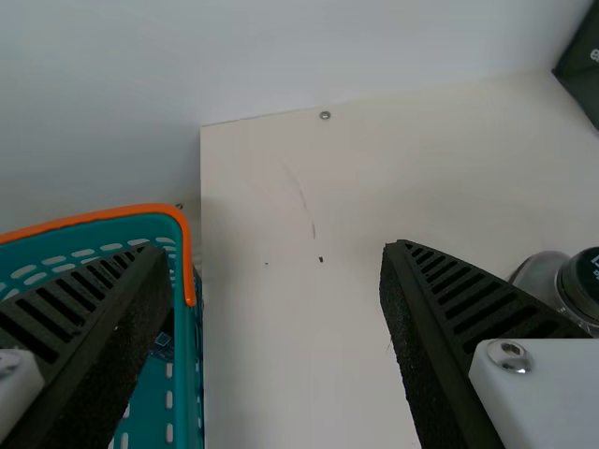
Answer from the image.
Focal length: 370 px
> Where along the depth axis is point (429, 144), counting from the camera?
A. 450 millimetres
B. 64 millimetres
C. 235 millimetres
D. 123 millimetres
A
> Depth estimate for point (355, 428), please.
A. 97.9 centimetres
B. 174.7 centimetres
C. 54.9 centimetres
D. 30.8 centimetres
D
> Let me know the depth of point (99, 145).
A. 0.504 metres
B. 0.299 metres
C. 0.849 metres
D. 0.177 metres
A
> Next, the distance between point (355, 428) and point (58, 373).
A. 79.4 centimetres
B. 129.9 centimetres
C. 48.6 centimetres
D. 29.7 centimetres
D
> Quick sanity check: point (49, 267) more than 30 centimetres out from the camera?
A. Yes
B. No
A
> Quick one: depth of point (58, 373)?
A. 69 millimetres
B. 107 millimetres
A
